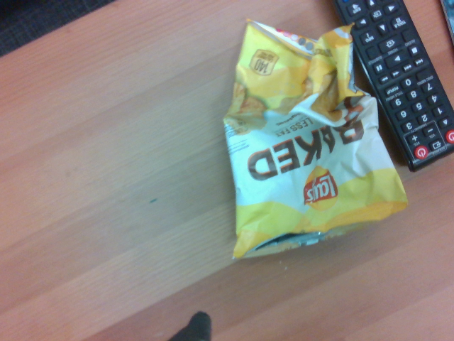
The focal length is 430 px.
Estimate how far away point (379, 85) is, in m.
0.29
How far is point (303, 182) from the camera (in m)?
0.29
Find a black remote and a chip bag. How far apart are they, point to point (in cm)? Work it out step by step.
Black remote: at (391, 52), depth ≈ 29.4 cm
Chip bag: at (316, 175), depth ≈ 28.2 cm
Difference across the image ≈ 9.9 cm
Depth difference = 29.4 − 28.2 = 1.2 cm
Straight-line distance = √(difference across the image² + depth difference²) = √(9.9² + 1.2²) = 10.0 cm
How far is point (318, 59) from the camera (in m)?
0.28
